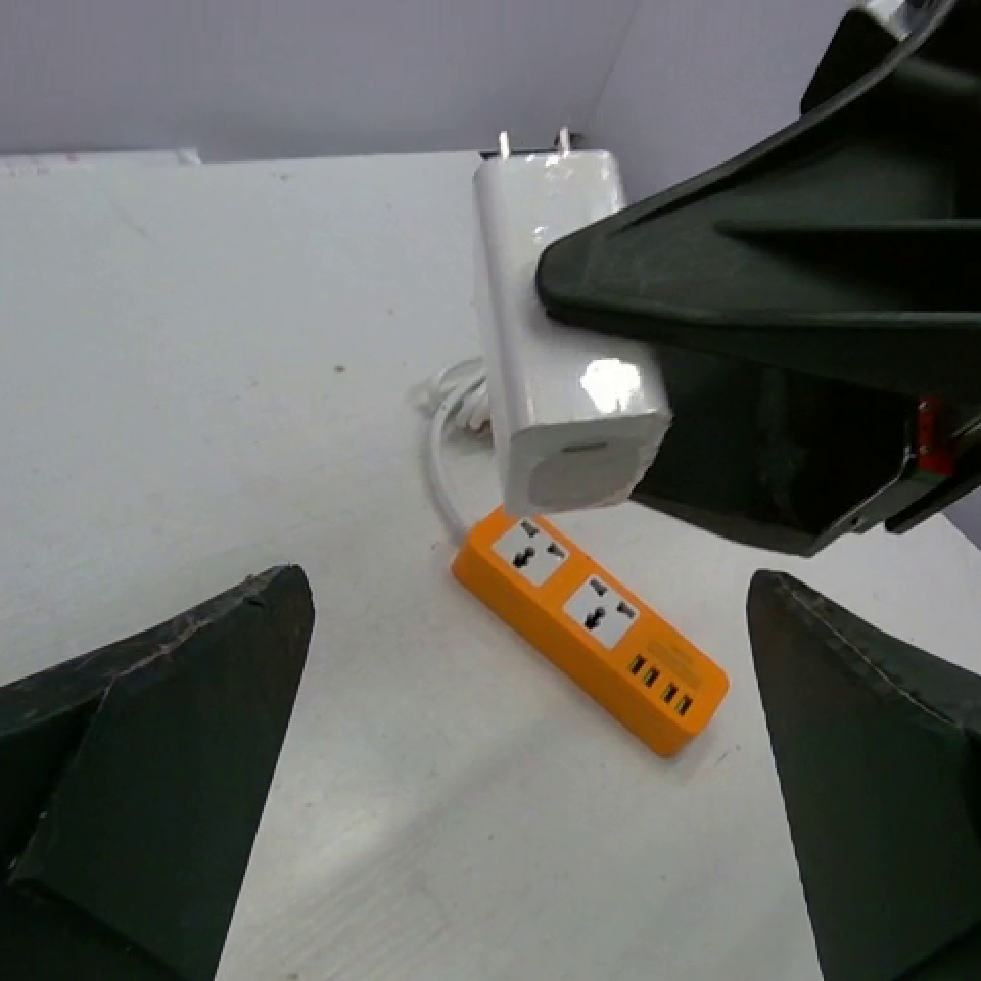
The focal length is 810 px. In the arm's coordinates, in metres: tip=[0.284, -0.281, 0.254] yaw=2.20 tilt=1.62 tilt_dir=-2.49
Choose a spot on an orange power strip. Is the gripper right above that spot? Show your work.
Orange power strip: at (518, 563)
Going straight down, the gripper lands at: (302, 920)
Offset right in the image ~ 0.071 m
Offset up in the image ~ 0.174 m
Image right, in the arm's axes = (cos(yaw), sin(yaw)) = (cos(2.20), sin(2.20)) = (-0.589, 0.808)
Image up, in the arm's axes = (-sin(yaw), cos(yaw)) = (-0.808, -0.589)
Move = offset right * image right + offset up * image up = 0.071 * (-0.589, 0.808) + 0.174 * (-0.808, -0.589) = (-0.182, -0.045) m
Target = tip + move = (0.284, -0.281) + (-0.182, -0.045) = (0.102, -0.326) m
Length of the move = sqrt((-0.182)**2 + (-0.045)**2) = 0.187 m
Lined up (within 0.02 m)? 0.187 >= 0.02, so no
